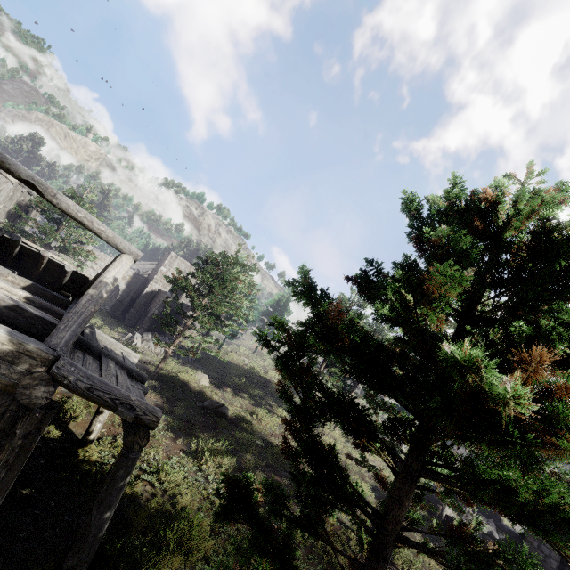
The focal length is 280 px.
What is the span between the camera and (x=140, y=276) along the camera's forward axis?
3497 centimetres

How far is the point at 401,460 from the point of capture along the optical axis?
453 centimetres

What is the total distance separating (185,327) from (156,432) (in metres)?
6.85

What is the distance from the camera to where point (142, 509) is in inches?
307

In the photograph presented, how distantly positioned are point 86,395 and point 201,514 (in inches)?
241

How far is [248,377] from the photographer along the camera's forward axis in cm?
2911

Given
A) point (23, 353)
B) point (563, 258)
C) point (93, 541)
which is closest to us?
point (563, 258)

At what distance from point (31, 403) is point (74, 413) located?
283 inches

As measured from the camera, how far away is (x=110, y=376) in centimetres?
677

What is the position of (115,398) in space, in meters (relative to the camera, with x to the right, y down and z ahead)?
(-3.48, 2.33, 5.84)

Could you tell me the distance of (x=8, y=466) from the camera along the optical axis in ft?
16.2

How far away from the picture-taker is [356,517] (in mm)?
4117

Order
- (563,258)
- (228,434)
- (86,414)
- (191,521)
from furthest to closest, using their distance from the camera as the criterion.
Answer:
(228,434) → (86,414) → (191,521) → (563,258)

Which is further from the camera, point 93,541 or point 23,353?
point 93,541

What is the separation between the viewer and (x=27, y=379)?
5.02m

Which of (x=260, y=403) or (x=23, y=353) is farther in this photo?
(x=260, y=403)

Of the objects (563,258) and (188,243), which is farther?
(188,243)

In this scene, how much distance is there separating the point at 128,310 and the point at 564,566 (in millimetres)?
39130

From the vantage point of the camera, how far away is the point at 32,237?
19.3m

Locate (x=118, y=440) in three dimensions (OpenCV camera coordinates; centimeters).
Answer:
(-609, 570, 1045)

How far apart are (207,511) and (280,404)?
16767 millimetres

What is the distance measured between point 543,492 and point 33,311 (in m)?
9.99

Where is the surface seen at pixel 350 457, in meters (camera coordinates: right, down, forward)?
(3.09, 8.13, 13.45)
